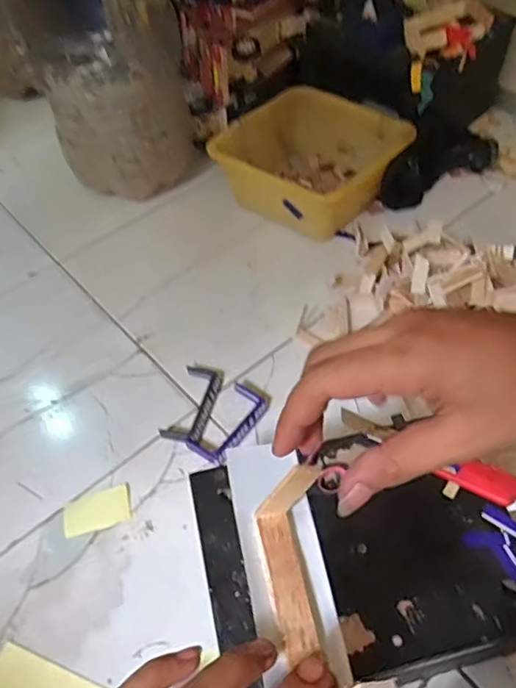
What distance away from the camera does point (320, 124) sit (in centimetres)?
102.2

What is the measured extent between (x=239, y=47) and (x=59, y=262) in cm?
47.2

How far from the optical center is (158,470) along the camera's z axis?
0.680m

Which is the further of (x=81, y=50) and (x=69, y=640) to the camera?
(x=81, y=50)

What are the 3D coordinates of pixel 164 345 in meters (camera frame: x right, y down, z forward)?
(-0.136, 0.003, 0.801)

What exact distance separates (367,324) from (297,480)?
537 millimetres

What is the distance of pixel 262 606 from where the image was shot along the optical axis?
0.903ft

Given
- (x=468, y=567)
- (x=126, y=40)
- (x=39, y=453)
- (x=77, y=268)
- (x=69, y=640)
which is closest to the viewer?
(x=468, y=567)

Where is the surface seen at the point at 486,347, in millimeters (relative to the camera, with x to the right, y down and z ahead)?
(98, 1, 236)

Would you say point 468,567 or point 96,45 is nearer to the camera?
point 468,567

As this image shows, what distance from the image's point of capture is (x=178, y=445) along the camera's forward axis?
0.694 meters

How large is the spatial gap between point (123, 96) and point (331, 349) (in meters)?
0.716

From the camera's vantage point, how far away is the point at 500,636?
1.440ft

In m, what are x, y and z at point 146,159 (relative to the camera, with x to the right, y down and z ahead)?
(-0.188, -0.310, 0.926)

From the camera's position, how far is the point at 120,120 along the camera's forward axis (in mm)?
866

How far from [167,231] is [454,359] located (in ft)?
3.103

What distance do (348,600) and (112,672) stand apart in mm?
259

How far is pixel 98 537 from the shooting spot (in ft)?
2.091

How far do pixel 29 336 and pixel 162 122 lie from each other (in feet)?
1.326

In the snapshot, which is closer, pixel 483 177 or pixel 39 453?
pixel 39 453

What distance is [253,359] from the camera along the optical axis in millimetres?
770

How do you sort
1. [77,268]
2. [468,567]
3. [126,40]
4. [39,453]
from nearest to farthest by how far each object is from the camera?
1. [468,567]
2. [39,453]
3. [126,40]
4. [77,268]

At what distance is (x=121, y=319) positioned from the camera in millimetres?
842
